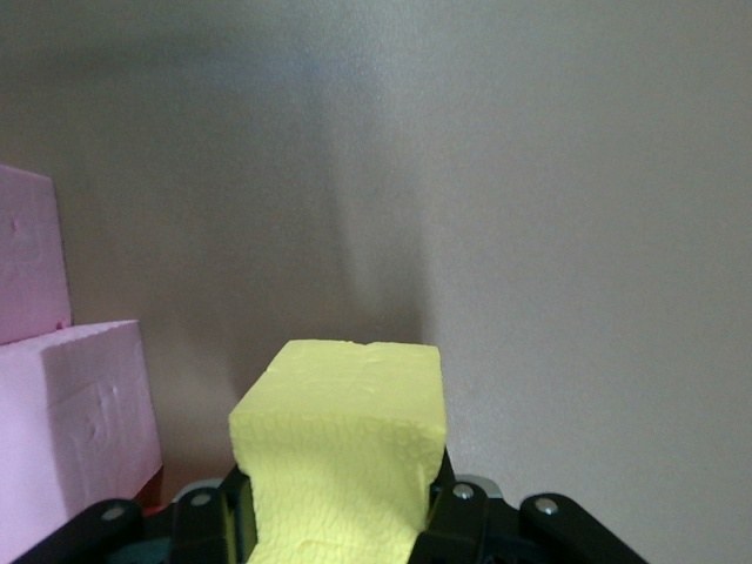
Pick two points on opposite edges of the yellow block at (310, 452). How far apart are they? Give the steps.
Physical size ≈ 5.5 cm
Edge pixels: (234, 452), (442, 452)
Apparent size = 442 - 234 = 208 px
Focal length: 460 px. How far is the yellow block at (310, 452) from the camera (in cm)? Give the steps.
Distance = focal length · physical size / apparent size = 460 · 5.5 / 208 = 12.2 cm
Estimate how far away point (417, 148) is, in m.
0.19
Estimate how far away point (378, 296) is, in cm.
19.1
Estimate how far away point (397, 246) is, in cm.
19.0
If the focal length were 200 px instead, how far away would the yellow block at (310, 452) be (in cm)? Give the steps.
Distance = focal length · physical size / apparent size = 200 · 5.5 / 208 = 5.3 cm
